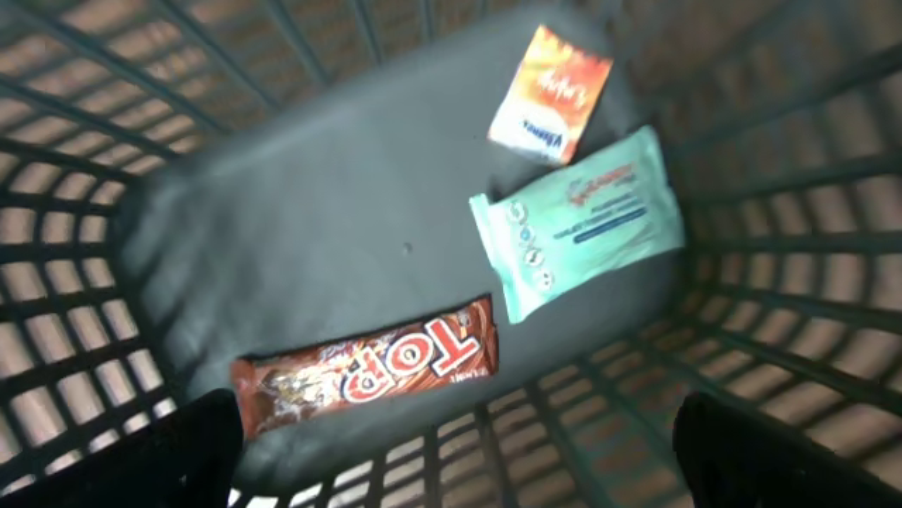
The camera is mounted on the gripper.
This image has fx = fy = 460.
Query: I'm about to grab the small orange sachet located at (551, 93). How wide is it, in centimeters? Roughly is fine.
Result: 5
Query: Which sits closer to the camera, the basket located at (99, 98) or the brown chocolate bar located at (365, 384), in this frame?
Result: basket
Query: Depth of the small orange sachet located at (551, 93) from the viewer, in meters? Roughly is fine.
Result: 0.28
